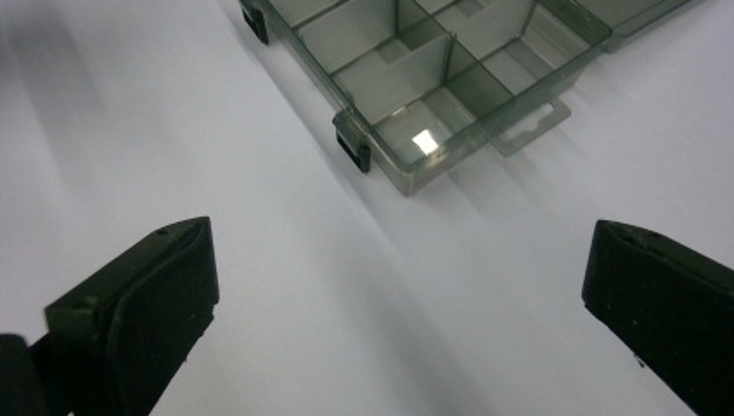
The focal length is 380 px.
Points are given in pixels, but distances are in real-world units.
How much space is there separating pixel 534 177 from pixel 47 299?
27.2 cm

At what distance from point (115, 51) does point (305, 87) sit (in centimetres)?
14.3

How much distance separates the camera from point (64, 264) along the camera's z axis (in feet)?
0.684

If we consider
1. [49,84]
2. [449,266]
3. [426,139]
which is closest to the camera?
[449,266]

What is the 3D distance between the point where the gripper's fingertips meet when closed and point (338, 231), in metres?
0.094

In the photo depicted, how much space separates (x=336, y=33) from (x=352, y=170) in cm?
7.7

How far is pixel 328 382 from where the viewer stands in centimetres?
17.7

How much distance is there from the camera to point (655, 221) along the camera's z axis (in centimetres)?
19.2

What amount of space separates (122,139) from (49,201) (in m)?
0.055

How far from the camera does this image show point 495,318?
0.596 ft

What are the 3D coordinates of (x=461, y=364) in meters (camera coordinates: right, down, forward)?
(0.045, 0.074, 0.176)

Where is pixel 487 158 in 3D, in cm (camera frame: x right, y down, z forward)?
(6.8, -2.7, 21.1)

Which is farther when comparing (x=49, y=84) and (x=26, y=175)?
(x=49, y=84)

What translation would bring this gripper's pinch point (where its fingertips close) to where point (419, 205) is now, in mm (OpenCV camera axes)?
(20, -8, 92)

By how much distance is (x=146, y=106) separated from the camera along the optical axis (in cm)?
24.2

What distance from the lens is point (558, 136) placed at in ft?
0.697

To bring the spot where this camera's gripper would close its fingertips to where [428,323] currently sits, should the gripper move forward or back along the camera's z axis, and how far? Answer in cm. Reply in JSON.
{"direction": "forward", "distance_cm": 7.1}

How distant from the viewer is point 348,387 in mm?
176

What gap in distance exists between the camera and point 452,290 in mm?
188

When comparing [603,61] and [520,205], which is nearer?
[520,205]

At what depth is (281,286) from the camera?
0.195 meters

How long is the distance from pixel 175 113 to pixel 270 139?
6.8cm

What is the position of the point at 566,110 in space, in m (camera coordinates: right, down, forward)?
(0.095, -0.046, 0.178)

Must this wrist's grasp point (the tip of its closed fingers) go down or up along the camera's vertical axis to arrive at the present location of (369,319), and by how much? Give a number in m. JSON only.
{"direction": "down", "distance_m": 0.049}

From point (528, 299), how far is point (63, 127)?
29.8 cm

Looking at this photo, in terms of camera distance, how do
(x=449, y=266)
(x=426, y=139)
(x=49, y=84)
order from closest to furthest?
1. (x=449, y=266)
2. (x=426, y=139)
3. (x=49, y=84)

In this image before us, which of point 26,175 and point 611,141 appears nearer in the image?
point 611,141
